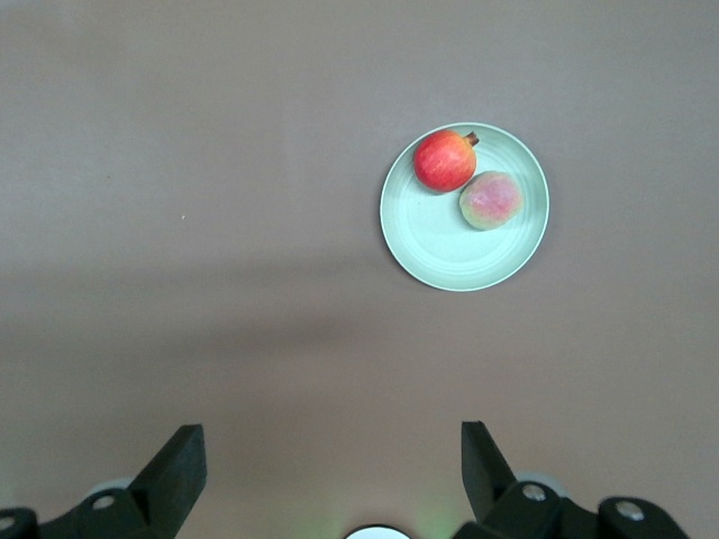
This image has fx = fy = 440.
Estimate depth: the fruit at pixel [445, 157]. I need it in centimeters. Depth: 53 cm.
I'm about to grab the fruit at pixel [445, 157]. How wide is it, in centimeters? 8 cm or so.
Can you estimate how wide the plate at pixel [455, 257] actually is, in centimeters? I'd estimate 23 cm.
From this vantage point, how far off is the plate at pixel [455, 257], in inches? Approximately 24 in.
